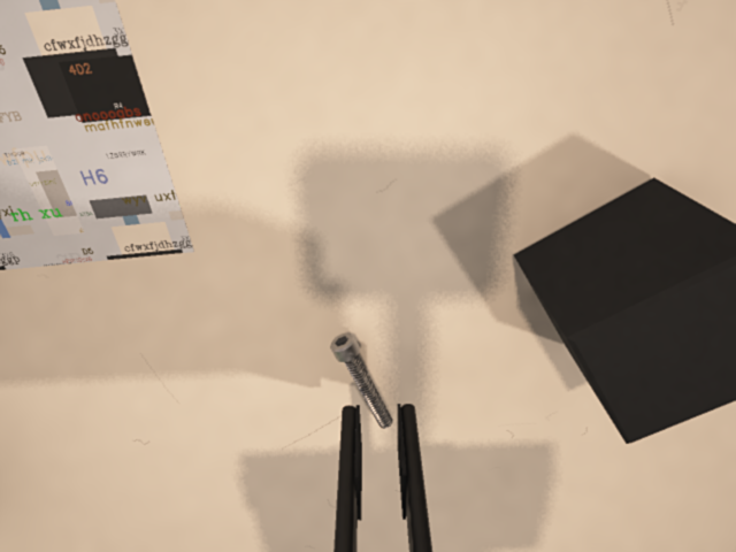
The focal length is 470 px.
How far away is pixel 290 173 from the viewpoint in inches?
5.33

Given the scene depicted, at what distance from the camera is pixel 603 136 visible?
0.434 ft

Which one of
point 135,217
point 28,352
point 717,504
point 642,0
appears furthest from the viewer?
point 717,504

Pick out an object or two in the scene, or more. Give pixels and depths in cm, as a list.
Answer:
- block (644,305): 10.7 cm
- bolt (349,354): 15.8 cm

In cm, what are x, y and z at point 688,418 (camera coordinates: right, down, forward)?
(8.6, 3.8, 12.5)

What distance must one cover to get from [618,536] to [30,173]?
0.952 feet

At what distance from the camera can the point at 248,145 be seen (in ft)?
0.43

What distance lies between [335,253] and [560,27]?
87mm

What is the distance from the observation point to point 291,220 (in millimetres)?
143

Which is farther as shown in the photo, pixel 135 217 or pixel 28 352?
pixel 28 352

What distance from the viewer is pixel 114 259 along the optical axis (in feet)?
0.48

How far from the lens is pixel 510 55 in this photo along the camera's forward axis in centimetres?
12.1

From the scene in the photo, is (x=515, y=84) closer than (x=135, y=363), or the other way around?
(x=515, y=84)

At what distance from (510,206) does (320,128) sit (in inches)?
2.42

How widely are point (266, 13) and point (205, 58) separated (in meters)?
0.02

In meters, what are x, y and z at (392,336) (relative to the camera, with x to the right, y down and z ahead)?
(0.009, 0.022, 0.166)

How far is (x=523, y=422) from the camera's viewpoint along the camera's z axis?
190mm

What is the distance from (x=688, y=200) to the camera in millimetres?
122
